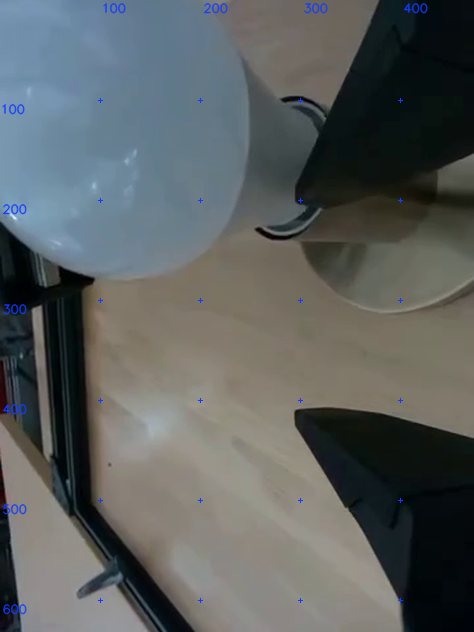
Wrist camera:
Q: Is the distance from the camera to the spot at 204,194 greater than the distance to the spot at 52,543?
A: no
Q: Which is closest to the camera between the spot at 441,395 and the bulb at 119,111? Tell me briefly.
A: The bulb at 119,111, I think.
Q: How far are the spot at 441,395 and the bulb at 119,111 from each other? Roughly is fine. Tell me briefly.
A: Around 16 cm, point to point.
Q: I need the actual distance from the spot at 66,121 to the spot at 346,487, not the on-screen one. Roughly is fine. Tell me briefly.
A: Best guess: 8 cm.
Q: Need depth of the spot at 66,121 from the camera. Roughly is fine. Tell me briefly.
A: Around 8 cm.
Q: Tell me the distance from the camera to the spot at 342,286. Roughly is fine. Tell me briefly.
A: Somewhere near 21 cm.
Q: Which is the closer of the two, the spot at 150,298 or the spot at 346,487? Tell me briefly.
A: The spot at 346,487, it seems.
